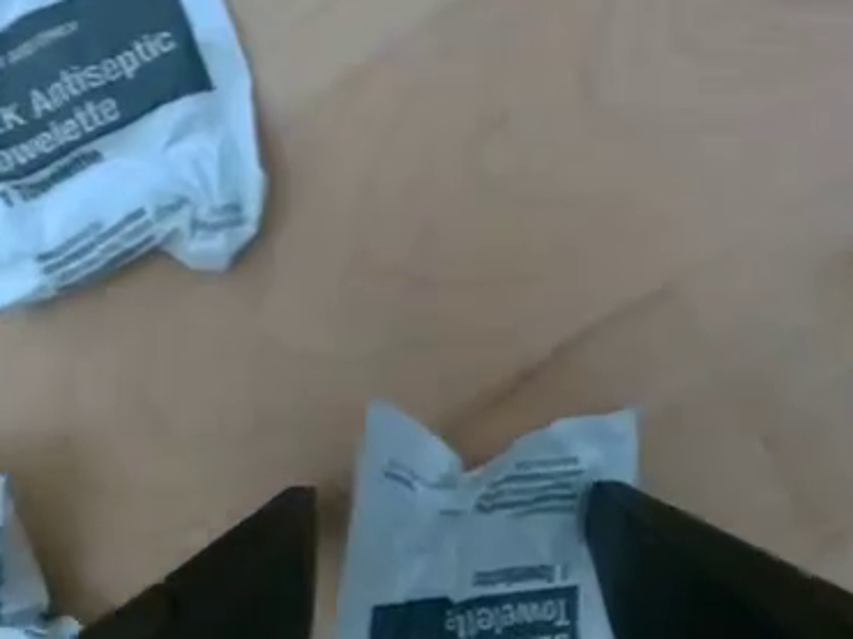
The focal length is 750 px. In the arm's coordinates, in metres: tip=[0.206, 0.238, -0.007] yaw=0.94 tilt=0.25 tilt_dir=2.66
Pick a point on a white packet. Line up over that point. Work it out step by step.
White packet: pixel (478, 591)
Spot straight below the gripper: (448, 509)
Gap right in the picture ≈ 0.003 m
Gap up in the picture ≈ -0.010 m
Picture right, in the arm's axes = (cos(yaw), sin(yaw)) = (cos(0.94), sin(0.94)) = (0.590, 0.808)
Picture up, in the arm's axes = (-sin(yaw), cos(yaw)) = (-0.808, 0.590)
Move = gap right * picture right + gap up * picture up = 0.003 * (0.590, 0.808) + (-0.010) * (-0.808, 0.590) = (0.010, -0.003) m
Target = tip + move = (0.206, 0.238) + (0.010, -0.003) = (0.216, 0.235) m
Length of the move = sqrt(0.010^2 + (-0.003)^2) = 0.010 m
Lined up already (within 0.02 m)? 0.010 < 0.02, so yes
